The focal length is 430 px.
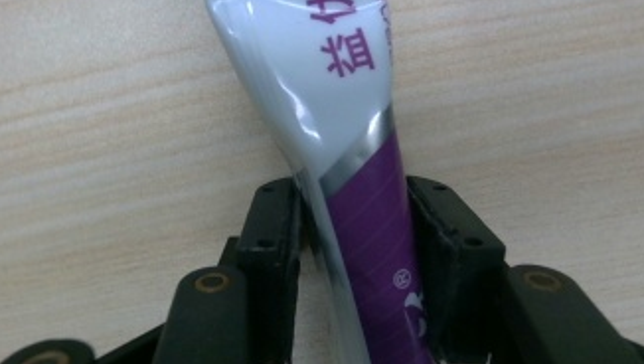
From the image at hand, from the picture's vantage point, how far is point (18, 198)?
106 mm

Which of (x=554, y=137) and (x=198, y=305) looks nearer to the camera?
(x=198, y=305)

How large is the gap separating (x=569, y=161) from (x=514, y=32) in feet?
0.112

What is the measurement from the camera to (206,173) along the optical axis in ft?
0.345

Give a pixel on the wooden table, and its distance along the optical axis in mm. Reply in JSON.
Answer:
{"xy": [46, 93], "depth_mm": 101}

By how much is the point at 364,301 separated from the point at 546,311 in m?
0.028

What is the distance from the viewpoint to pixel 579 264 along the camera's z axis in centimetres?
11.1

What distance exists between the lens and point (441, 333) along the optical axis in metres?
0.074

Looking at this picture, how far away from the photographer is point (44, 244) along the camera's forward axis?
0.108 m

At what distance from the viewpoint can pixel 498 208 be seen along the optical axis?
0.354 feet

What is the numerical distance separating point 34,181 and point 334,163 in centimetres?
8.5

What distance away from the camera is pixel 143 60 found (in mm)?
99

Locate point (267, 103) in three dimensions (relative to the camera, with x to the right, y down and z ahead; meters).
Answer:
(-0.008, -0.012, 0.063)

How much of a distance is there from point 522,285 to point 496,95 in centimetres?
5.2

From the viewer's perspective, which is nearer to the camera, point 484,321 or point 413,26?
point 484,321

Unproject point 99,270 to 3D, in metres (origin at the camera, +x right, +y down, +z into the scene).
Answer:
(-0.058, 0.023, 0.110)

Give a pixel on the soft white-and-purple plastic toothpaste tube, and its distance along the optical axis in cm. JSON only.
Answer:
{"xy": [346, 123], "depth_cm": 6.2}

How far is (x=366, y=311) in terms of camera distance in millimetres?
75
